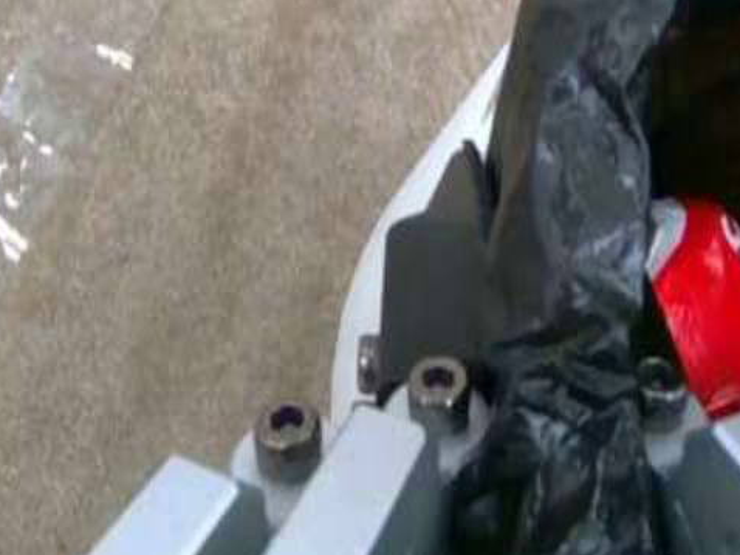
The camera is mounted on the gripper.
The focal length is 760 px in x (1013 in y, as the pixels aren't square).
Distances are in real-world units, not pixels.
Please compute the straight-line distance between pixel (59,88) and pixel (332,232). around 6.3in
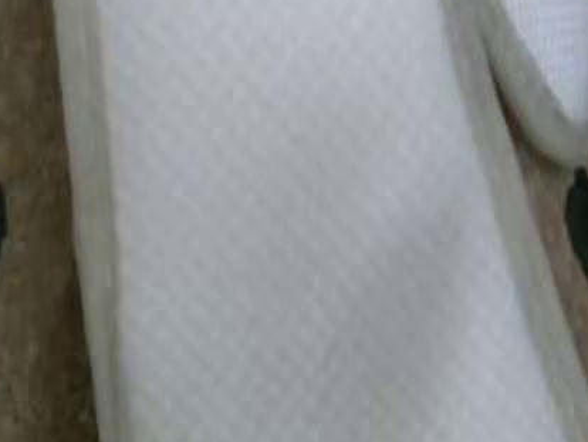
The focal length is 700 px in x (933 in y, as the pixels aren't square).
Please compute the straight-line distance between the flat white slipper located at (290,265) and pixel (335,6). around 1.6in
